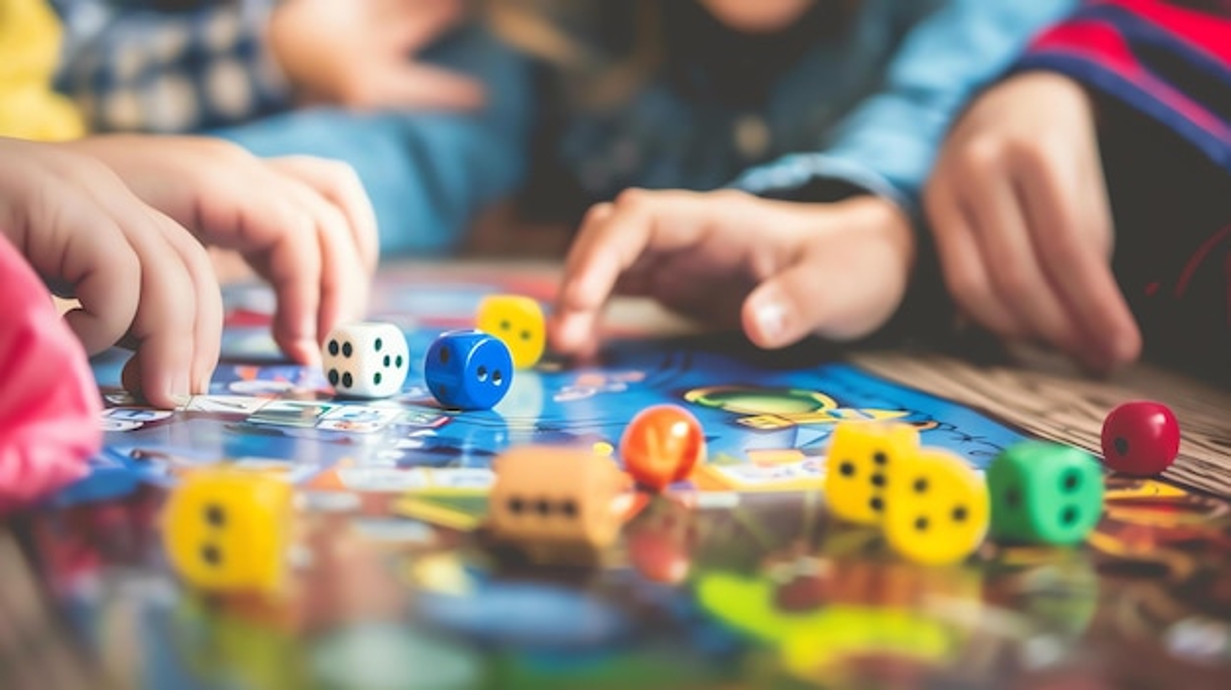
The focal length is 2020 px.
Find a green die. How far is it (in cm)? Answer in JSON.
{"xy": [1045, 494], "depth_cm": 34.2}
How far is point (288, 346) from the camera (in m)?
0.474
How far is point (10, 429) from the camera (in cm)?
34.8
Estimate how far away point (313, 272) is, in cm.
45.9
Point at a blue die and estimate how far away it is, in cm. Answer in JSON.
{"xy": [468, 370], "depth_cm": 42.4}
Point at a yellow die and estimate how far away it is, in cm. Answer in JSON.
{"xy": [229, 529], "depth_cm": 31.4}
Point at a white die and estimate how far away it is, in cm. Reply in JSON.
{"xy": [366, 358], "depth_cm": 43.2}
